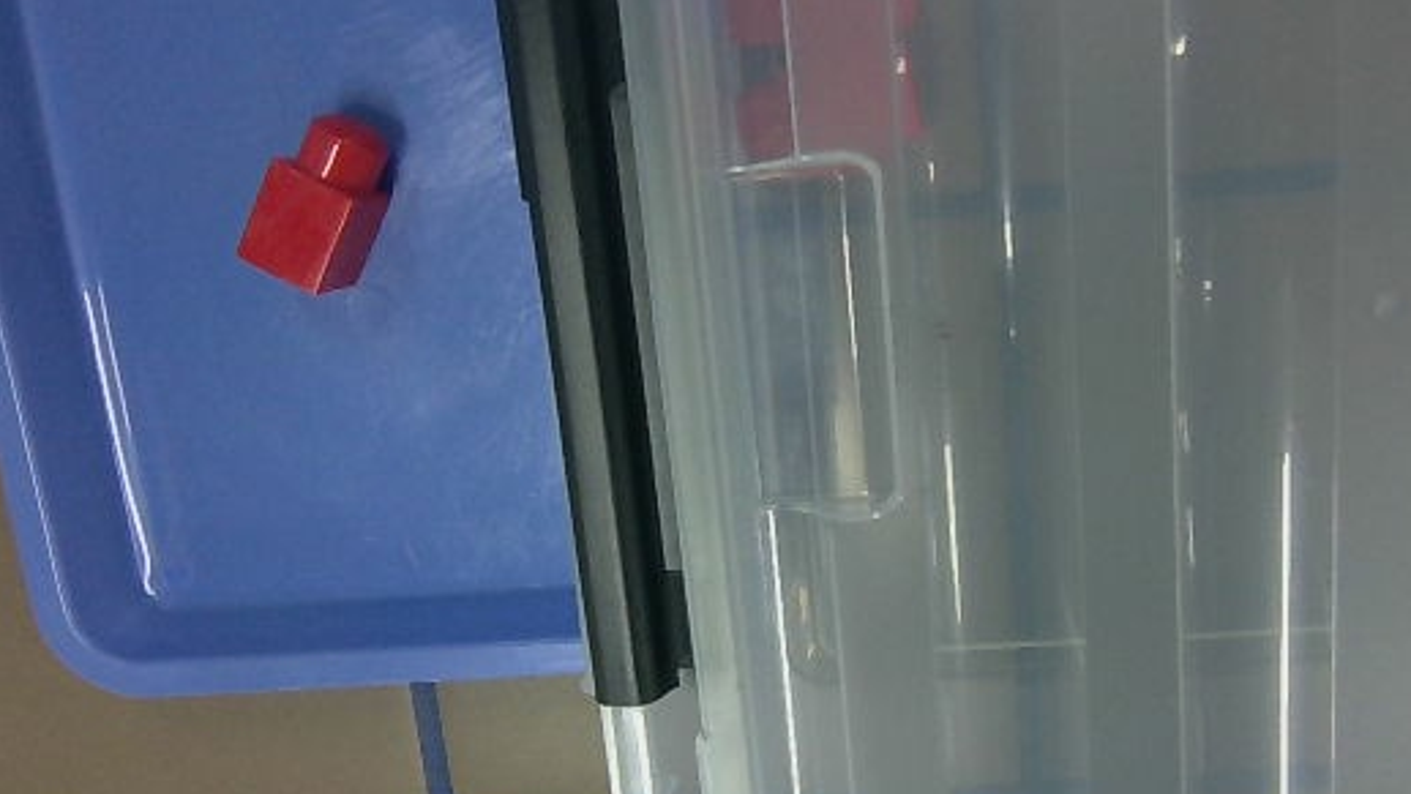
**Question:** How much does the red block measure along its longest side?
**Answer:** Tip to tip, the red block measures about 6.1 cm.

**Question:** Say the depth of the red block.
**Answer:** The red block appears at a camera distance of 42.4 cm.

